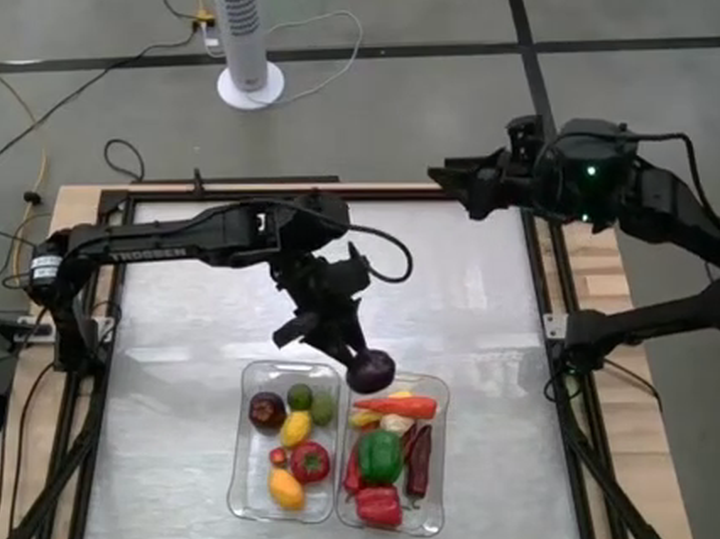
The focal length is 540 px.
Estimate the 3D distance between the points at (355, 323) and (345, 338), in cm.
2.7
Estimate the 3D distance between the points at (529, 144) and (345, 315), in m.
0.315
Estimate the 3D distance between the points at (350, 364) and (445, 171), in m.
0.274
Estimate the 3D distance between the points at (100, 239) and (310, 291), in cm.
26.6
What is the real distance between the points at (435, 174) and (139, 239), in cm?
37.5
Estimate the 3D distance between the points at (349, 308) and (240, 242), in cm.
17.9
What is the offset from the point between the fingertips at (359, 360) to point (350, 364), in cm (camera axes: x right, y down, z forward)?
-1.2, 0.2, -1.6
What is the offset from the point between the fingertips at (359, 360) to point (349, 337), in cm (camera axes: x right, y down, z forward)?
-1.3, -3.0, 1.7
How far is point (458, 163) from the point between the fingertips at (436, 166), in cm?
3.7
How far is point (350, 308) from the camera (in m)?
0.730
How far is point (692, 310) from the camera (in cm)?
75.9
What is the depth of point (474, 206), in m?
0.609
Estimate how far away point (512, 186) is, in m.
0.642
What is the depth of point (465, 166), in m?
0.727
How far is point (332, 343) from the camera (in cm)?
70.1
